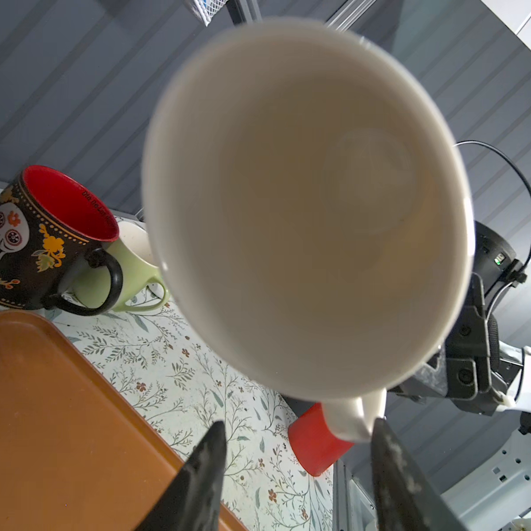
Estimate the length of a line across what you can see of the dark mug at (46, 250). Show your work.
Actual size ≈ 14.6 cm
Opposite edges: (41, 307), (55, 170)
Size in pixels = √((55 − 41)² + (307 − 170)²) = 138 px
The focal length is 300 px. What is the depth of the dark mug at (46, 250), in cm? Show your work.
Depth = focal length × actual size / size in pixels = 300 × 14.6 / 138 = 31.7 cm
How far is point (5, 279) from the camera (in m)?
0.297
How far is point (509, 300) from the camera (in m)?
0.690
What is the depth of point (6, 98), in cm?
38.3
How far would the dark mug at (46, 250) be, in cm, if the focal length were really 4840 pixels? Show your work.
Depth = focal length × actual size / size in pixels = 4840 × 14.6 / 138 = 512.1 cm
